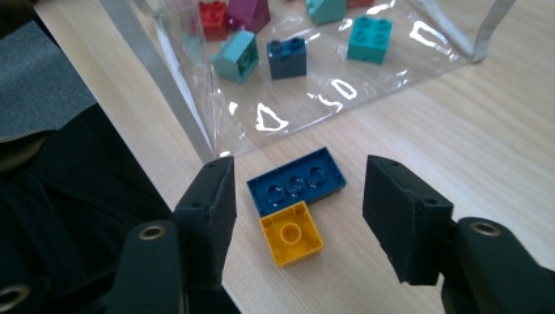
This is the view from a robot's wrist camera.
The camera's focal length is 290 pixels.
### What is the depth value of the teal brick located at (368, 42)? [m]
approx. 0.237 m

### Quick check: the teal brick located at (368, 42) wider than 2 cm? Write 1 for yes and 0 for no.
1

